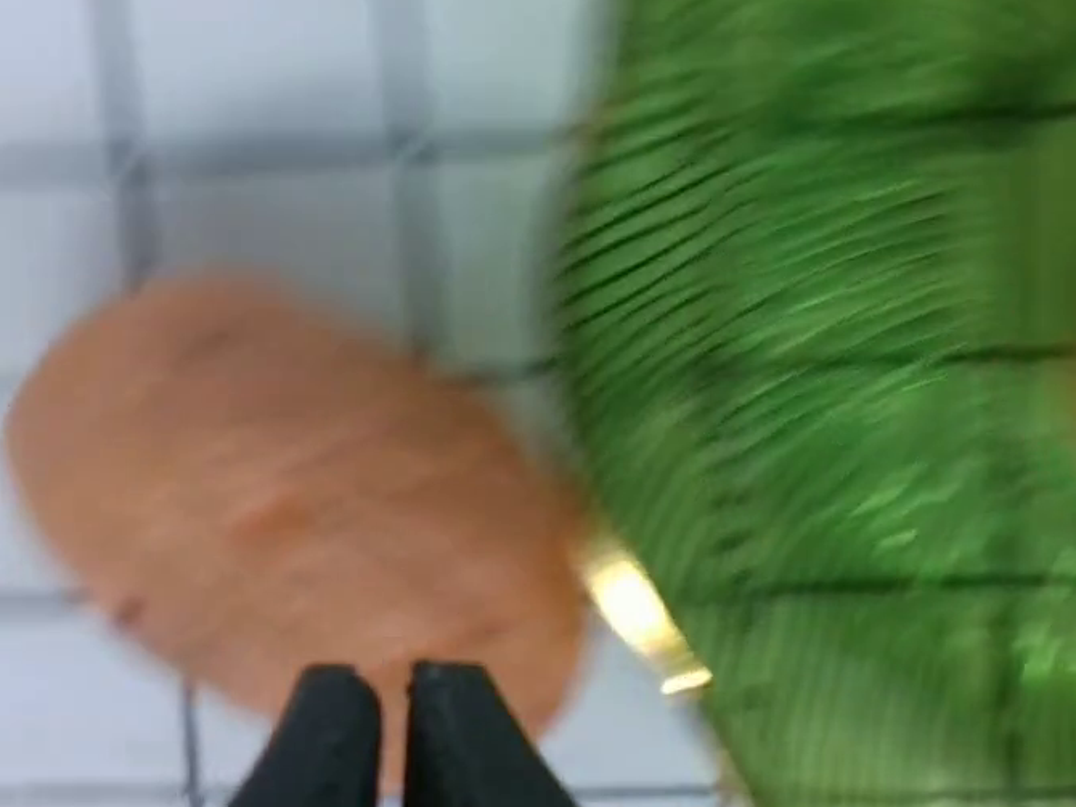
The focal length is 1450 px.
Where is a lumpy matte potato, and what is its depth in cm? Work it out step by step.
Pixel: (296, 508)
Endpoints: (35, 374), (575, 667)
Apparent size = sqrt((575 - 35)^2 + (667 - 374)^2) = 614 px
True size: about 8.9 cm
Depth = focal length * true size / apparent size = 1450 * 8.9 / 614 = 21.0 cm
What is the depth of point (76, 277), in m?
0.244
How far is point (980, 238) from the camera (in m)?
0.234
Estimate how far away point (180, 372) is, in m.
0.202
